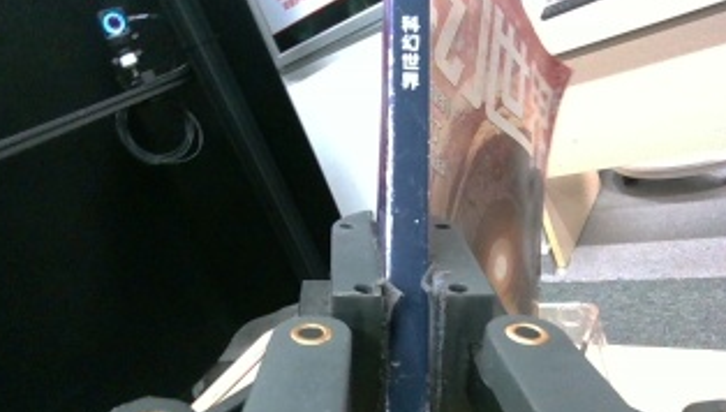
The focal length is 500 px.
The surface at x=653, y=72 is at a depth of 1.25 meters.
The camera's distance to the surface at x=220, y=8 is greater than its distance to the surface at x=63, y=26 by 0.20 meters.
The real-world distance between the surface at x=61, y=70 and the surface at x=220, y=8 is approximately 0.48 meters.
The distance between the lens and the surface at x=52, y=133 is 1.24 meters.
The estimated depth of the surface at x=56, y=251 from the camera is 1.25 meters.
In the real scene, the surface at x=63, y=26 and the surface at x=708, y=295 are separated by 1.84 meters, point to point.
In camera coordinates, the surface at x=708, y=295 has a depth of 1.33 meters.
